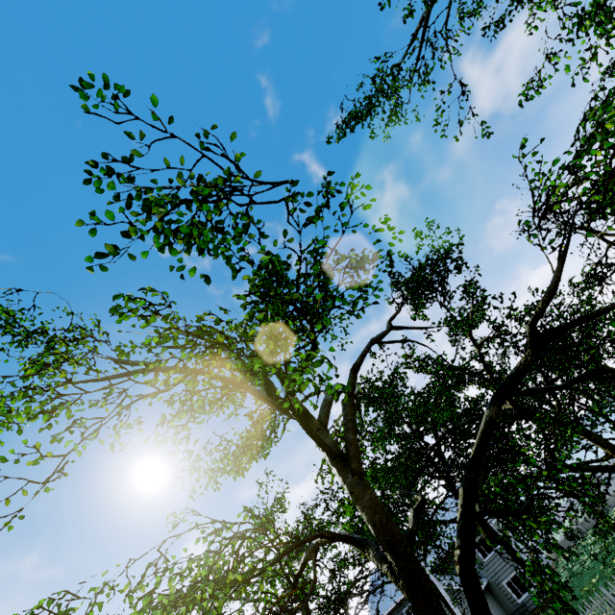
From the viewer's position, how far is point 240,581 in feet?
16.8

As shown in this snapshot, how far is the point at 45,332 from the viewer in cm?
724

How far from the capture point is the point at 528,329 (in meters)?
4.40

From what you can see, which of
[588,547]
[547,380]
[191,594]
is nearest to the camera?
[191,594]

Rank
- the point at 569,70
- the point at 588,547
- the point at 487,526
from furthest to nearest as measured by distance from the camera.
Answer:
the point at 588,547
the point at 487,526
the point at 569,70

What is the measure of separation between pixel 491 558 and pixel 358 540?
30543mm

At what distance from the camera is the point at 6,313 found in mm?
6648

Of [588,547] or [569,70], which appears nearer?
[569,70]

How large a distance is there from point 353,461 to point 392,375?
38.8ft

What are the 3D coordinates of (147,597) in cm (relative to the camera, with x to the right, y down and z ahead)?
(-235, 425, 451)

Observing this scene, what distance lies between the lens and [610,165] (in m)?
4.28

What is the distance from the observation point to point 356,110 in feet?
77.6

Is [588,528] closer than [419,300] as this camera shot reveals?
No

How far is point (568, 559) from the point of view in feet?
18.7

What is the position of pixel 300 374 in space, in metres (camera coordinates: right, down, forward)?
(-0.10, 0.89, 4.09)

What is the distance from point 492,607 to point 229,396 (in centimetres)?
3020

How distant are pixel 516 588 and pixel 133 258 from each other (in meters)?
36.6

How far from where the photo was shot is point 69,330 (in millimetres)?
7867

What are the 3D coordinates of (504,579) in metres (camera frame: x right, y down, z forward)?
(16.19, 22.33, 25.20)

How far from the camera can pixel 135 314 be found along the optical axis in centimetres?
421

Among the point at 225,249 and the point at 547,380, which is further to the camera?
the point at 547,380

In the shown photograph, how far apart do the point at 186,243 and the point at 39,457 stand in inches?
188

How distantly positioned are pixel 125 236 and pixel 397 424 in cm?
2027
